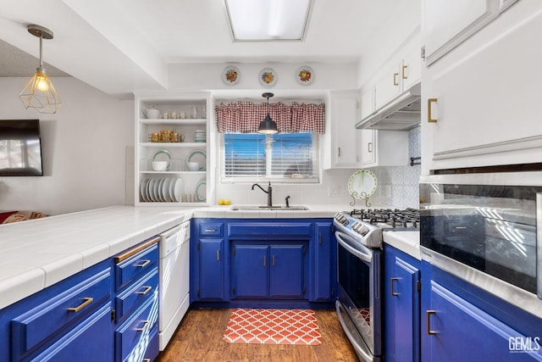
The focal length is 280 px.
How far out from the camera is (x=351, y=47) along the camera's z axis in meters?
2.64

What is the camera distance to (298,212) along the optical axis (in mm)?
2592

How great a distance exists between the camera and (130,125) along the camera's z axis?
10.6ft

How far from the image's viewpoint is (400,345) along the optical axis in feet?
4.81

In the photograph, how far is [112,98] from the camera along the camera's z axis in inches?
127

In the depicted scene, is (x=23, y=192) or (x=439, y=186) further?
(x=23, y=192)

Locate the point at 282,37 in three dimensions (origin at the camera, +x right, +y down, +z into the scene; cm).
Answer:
(10, -123, 245)

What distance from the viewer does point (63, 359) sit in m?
0.98

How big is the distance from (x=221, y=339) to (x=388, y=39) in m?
2.61

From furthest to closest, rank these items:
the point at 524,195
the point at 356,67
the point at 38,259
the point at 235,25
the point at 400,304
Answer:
1. the point at 356,67
2. the point at 235,25
3. the point at 400,304
4. the point at 38,259
5. the point at 524,195

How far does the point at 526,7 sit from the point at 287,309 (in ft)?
8.42

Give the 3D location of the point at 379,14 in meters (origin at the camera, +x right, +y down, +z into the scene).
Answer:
(0.82, -1.25, 2.14)

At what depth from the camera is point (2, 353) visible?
767 millimetres

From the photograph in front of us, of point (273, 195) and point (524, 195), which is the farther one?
point (273, 195)

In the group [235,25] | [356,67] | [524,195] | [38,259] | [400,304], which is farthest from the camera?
[356,67]

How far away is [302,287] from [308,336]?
1.60ft

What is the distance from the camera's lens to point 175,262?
2.18 m

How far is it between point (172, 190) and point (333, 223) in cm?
177

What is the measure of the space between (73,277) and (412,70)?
216cm

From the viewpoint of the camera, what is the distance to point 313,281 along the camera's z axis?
8.52ft

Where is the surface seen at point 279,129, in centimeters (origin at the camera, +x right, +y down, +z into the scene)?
(10, -60, 332)

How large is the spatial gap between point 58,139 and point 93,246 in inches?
106

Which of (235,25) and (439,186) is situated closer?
(439,186)
